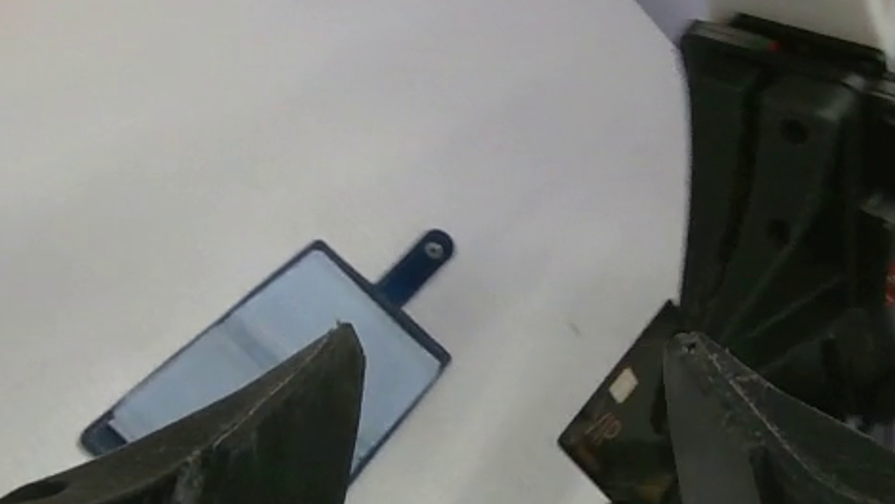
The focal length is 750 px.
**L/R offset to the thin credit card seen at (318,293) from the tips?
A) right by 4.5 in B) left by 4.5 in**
B

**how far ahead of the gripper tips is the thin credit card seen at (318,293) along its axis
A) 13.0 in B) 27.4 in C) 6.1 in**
C

